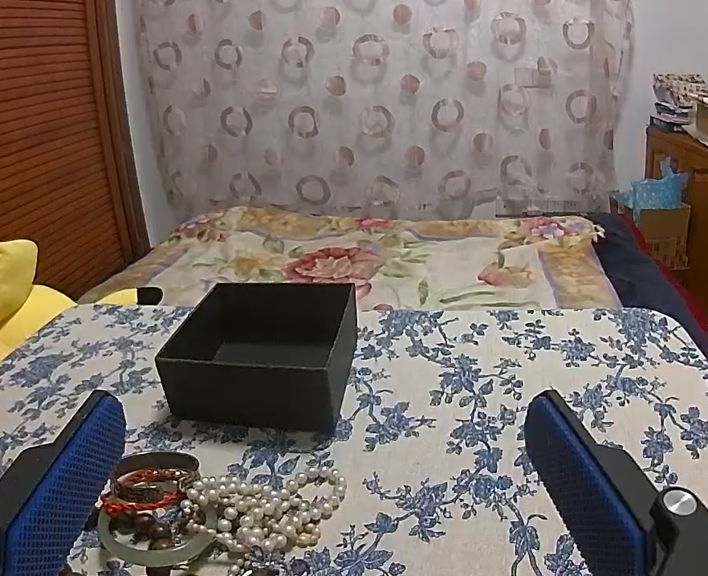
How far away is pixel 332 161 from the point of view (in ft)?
7.29

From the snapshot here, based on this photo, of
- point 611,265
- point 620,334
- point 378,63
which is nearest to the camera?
point 620,334

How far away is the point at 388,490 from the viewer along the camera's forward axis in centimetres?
28.8

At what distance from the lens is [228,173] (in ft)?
7.57

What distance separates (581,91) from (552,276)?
123.5 centimetres

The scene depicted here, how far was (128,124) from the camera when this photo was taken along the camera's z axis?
2.15 m

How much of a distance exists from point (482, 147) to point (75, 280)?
5.701 feet

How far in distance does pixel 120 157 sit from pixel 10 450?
50.34 inches

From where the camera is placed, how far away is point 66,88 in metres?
1.09

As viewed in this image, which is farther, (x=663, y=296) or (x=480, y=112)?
(x=480, y=112)

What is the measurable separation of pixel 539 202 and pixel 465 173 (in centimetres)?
37.5

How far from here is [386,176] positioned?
2228 millimetres

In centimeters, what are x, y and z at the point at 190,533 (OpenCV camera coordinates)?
(-9.4, 14.7, 25.5)

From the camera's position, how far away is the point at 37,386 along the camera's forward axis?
39.4 centimetres

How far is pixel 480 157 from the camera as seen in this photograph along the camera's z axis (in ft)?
7.00

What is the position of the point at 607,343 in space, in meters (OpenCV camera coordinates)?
(0.228, 0.052, 0.403)

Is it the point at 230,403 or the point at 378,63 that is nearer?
the point at 230,403

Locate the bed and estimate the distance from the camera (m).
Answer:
(392, 256), 1.354 m
